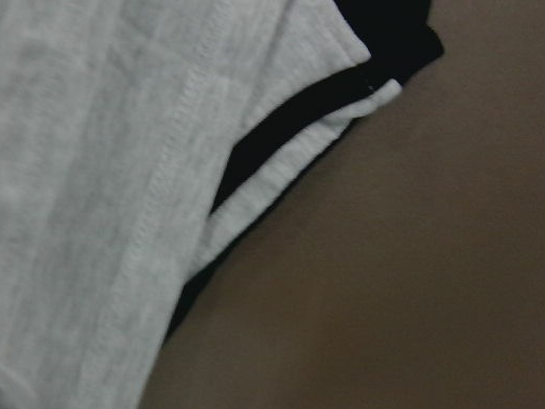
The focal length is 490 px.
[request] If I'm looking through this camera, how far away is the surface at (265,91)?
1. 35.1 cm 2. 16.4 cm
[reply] 2. 16.4 cm
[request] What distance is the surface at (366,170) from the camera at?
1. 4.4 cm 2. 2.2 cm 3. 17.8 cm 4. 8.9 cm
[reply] 3. 17.8 cm
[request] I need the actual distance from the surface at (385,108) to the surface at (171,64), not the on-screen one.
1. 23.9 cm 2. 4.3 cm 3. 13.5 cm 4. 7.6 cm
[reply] 4. 7.6 cm
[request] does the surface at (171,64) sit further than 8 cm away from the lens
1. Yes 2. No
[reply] 1. Yes
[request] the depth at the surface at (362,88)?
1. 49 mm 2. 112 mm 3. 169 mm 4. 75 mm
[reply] 3. 169 mm
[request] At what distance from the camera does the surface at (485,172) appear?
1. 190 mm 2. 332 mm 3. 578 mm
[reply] 1. 190 mm
